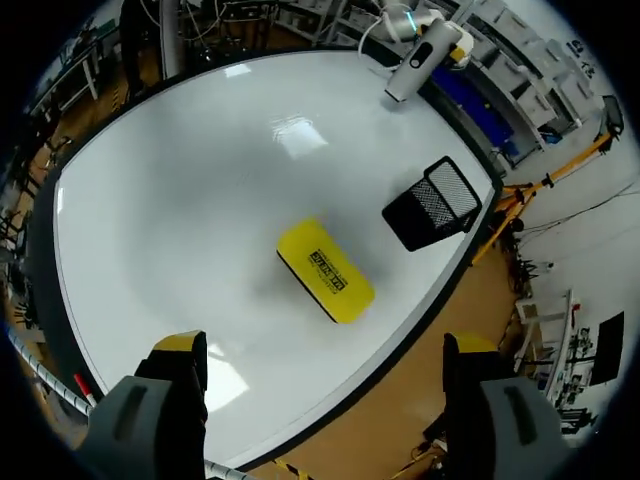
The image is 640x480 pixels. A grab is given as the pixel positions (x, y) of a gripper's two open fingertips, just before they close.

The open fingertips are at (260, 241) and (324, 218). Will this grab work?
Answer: No

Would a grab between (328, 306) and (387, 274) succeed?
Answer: No

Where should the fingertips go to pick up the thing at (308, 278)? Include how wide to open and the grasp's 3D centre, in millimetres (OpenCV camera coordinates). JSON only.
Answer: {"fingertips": [[289, 294], [351, 254]], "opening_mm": 84, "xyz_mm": [-3, 31, 224]}

